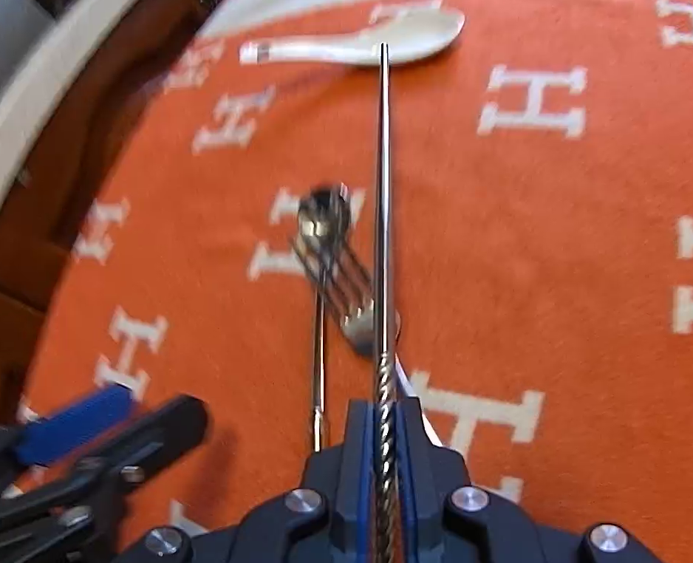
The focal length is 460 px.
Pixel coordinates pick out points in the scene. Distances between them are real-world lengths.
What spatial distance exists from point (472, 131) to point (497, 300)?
0.080m

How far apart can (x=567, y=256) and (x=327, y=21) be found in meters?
0.228

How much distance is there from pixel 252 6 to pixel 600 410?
38.4 cm

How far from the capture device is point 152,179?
0.274 metres

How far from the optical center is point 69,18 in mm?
303

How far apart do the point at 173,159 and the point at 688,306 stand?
287 mm

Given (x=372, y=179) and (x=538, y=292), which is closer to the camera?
(x=538, y=292)

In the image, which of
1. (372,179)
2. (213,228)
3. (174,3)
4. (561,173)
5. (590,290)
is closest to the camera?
(590,290)

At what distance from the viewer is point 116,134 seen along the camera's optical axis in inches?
15.23

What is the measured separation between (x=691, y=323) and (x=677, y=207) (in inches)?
1.80

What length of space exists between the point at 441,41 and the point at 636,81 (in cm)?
9.9

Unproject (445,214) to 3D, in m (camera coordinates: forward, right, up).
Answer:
(0.174, 0.038, 0.026)

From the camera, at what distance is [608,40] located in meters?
0.175

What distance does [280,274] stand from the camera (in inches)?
7.69

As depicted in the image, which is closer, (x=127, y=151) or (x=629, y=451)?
(x=629, y=451)

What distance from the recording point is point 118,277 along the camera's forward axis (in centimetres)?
24.9

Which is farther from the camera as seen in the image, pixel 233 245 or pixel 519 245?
pixel 233 245

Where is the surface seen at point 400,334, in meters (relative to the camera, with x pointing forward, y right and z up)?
(0.162, 0.019, -0.019)

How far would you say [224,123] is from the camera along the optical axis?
0.865 feet

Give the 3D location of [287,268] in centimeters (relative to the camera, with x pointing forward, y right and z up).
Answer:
(19.5, -2.6, 0.6)

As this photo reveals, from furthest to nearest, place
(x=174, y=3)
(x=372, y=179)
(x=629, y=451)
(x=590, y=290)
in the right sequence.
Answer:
1. (x=174, y=3)
2. (x=372, y=179)
3. (x=590, y=290)
4. (x=629, y=451)

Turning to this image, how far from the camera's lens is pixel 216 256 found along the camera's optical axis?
0.713 feet

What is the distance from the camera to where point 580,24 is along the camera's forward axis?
0.607 ft
